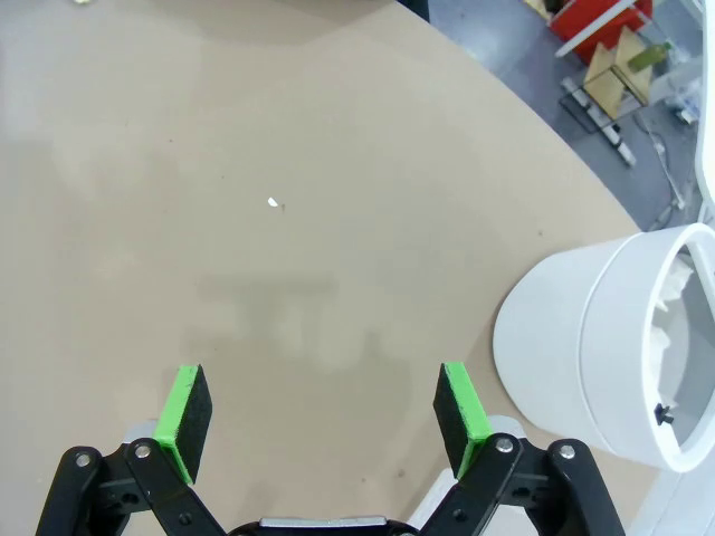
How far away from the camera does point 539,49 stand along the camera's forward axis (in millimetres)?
1487

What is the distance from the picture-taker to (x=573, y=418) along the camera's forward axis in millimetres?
216

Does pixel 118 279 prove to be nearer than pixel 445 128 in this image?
Yes

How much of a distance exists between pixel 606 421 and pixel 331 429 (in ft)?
0.548

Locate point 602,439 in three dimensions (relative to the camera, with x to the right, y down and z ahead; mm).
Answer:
(149, 98, 203)

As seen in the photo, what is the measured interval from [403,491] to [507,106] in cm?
31.0

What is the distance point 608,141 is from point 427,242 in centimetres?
175.1

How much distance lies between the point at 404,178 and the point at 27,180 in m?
0.270

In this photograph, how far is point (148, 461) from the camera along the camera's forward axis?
8.4 cm

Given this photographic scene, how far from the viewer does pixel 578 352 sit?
196 millimetres

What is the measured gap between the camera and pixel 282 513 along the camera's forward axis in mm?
235

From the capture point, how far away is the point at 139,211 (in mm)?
231

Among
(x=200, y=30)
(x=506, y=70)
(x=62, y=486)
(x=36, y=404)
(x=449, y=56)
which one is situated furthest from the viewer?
(x=506, y=70)

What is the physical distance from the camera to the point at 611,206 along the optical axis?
327 millimetres

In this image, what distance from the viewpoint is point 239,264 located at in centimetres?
24.4

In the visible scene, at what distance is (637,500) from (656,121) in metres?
2.171

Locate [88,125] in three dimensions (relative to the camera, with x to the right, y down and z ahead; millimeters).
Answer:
(-186, -105, 225)

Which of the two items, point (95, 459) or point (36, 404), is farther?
point (36, 404)

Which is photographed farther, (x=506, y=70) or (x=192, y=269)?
(x=506, y=70)

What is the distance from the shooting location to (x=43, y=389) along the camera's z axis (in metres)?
0.204

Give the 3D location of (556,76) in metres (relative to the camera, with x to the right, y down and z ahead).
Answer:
(0.876, -0.884, 1.490)

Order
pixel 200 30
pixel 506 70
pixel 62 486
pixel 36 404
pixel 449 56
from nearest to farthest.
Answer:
pixel 62 486 < pixel 36 404 < pixel 200 30 < pixel 449 56 < pixel 506 70

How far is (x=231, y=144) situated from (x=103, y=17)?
0.171 meters
